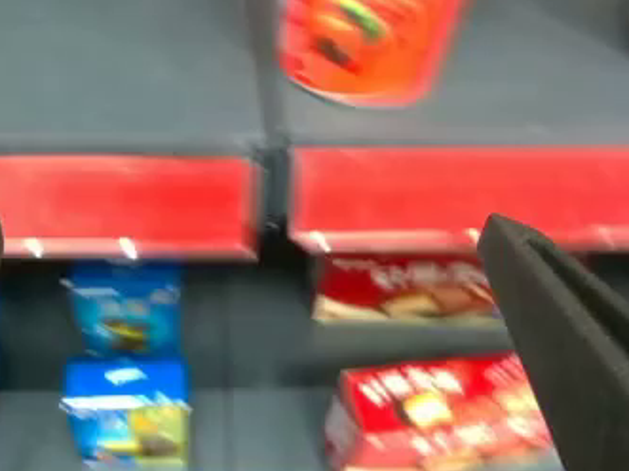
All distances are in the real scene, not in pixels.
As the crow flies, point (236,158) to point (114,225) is 61mm.
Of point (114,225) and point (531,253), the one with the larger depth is point (114,225).
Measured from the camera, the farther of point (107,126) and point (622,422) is point (107,126).
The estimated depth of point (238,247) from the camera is 281mm.
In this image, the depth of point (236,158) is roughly 264mm.
